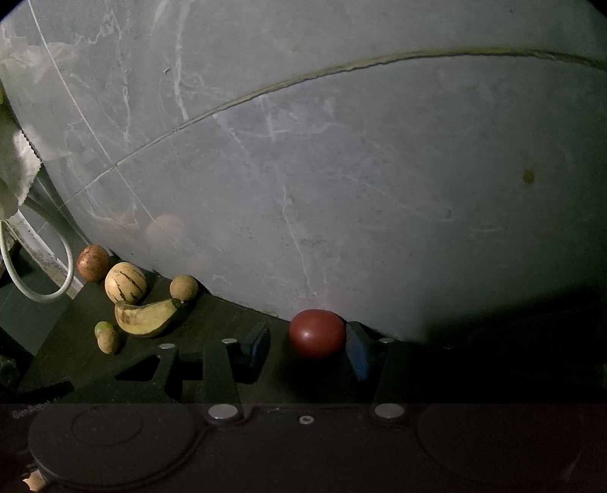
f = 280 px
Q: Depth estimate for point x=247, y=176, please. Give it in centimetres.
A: Roughly 11.0 centimetres from the viewpoint.
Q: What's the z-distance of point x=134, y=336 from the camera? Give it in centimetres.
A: Around 25.1 centimetres.
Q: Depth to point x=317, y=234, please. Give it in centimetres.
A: That's 11.8 centimetres.
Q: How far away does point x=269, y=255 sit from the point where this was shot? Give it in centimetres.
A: About 14.9 centimetres.
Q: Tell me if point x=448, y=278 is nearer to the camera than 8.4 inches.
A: Yes
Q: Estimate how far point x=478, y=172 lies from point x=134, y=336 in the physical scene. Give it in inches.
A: They're about 12.3 inches apart.
